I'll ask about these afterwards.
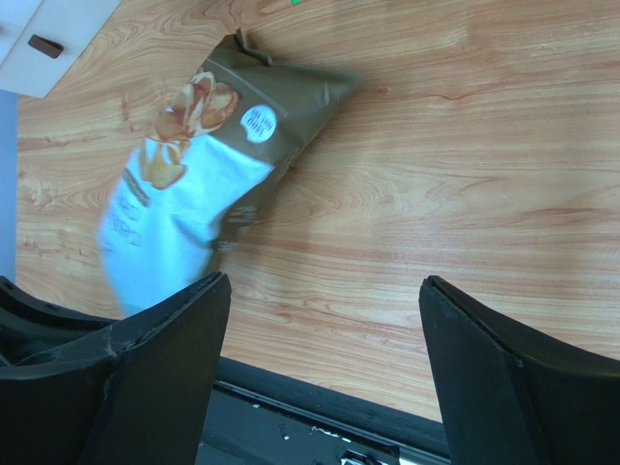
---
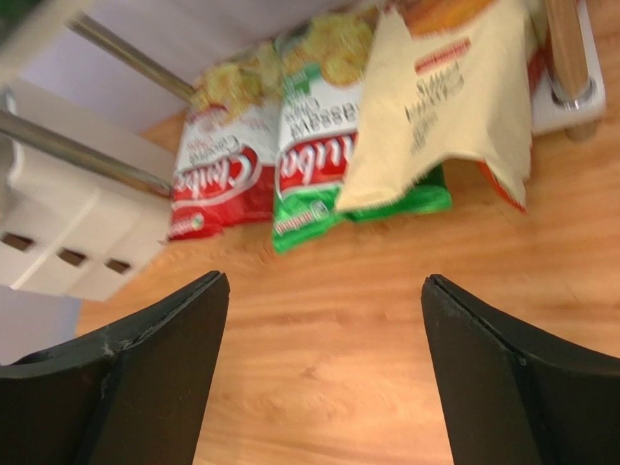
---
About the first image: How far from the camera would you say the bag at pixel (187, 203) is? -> 33.1 centimeters or so.
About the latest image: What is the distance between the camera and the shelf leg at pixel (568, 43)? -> It's 28.7 centimeters away.
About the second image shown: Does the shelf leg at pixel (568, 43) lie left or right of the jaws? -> Confirmed: right.
